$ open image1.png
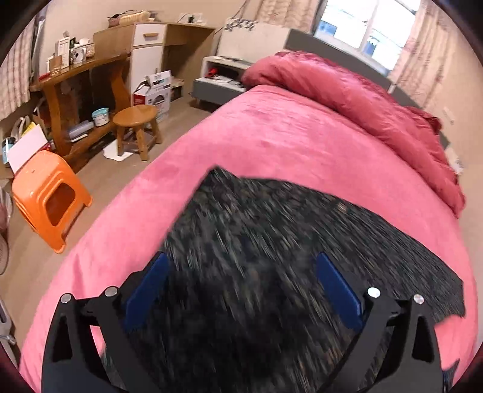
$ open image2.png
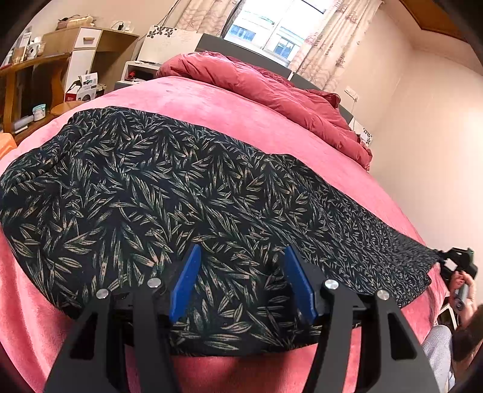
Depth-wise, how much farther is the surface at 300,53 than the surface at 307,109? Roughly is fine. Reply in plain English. 280 millimeters, approximately.
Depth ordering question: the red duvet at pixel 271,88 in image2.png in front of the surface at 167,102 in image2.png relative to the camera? No.
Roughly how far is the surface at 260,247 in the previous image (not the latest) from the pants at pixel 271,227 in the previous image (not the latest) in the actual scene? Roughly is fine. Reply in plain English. Around 27 millimeters.
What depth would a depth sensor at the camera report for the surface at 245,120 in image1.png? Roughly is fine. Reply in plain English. It's about 363 millimeters away.
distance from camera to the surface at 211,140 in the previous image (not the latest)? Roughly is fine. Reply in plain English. Estimated at 290 millimeters.
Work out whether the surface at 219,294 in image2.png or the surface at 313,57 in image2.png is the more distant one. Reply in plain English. The farther one is the surface at 313,57 in image2.png.
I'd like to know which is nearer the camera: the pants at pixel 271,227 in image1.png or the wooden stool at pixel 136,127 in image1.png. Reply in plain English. The pants, by the look of it.
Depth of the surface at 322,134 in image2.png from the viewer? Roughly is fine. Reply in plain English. I'd say 1079 millimeters.
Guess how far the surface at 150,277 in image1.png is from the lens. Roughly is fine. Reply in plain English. Around 85 millimeters.
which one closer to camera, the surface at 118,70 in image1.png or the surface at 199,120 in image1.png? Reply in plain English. Closer: the surface at 118,70 in image1.png
